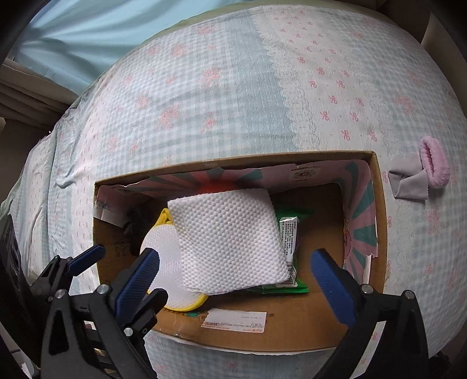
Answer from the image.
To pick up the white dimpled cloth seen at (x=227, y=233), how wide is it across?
That'd be about 3.9 in.

